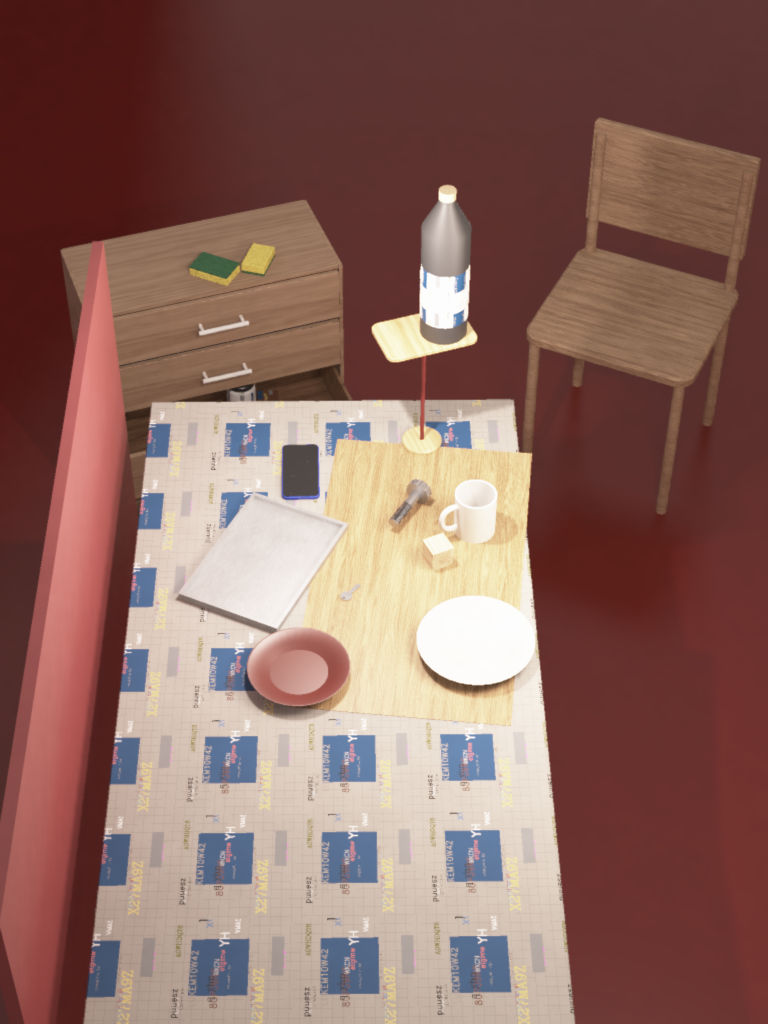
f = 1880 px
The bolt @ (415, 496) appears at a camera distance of 3.51 meters.
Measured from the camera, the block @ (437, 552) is 3.39 meters away.
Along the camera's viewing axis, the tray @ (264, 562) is 3.43 meters out.
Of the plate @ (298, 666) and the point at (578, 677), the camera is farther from the point at (578, 677).
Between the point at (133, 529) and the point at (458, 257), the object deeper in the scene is the point at (133, 529).
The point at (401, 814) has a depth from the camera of 3.03 meters.
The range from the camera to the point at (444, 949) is 2.85 meters.
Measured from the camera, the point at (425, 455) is 3.64 meters away.
